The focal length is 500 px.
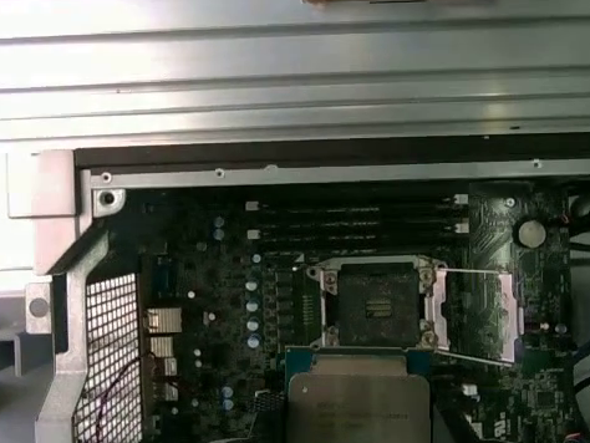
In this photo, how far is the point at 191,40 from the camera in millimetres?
393

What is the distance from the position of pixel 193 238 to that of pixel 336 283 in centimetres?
11.0

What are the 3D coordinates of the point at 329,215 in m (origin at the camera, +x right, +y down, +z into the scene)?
(0.025, -0.004, 0.361)

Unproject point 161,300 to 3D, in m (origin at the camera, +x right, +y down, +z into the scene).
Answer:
(-0.093, 0.055, 0.353)

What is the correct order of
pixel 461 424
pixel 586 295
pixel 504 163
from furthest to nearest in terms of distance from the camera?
pixel 586 295
pixel 504 163
pixel 461 424

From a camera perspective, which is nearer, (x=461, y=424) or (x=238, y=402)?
(x=461, y=424)

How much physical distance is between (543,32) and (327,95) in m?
0.177

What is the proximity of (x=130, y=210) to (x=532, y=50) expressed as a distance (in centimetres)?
32.4

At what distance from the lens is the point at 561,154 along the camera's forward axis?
0.205 meters

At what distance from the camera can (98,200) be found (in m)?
0.223

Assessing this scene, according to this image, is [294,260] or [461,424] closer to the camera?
[461,424]

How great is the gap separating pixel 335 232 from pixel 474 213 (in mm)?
103

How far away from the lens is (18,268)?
1.319 feet

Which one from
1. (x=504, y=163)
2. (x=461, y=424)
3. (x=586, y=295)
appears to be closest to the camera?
(x=461, y=424)

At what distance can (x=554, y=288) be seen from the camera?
13.79 inches

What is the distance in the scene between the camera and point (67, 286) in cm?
23.8

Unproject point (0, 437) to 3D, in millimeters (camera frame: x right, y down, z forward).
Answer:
(-227, 167, 395)

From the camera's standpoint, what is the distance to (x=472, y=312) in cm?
35.4

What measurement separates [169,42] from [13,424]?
32.1 cm

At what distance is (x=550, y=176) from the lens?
208mm

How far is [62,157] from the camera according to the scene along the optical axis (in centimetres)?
22.0

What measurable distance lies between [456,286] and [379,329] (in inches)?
2.53

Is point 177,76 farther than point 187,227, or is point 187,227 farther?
point 177,76
